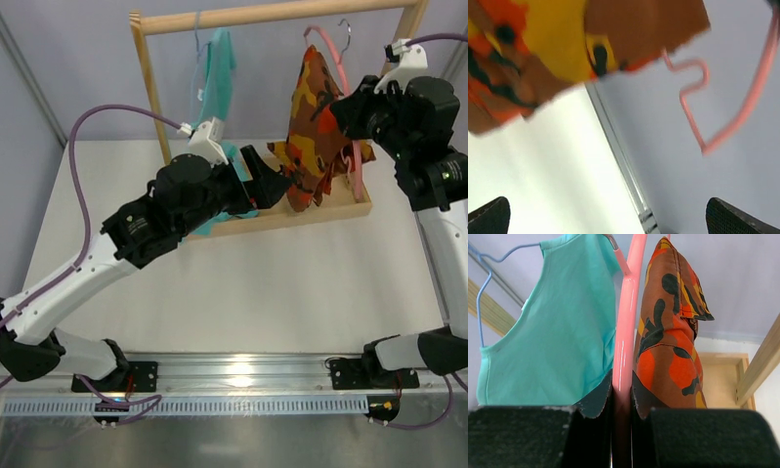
Aligning the TCP with the trousers at (539, 31) requires a shift to the left.
In this image, the depth of the trousers at (539, 31) is roughly 26.2 centimeters.
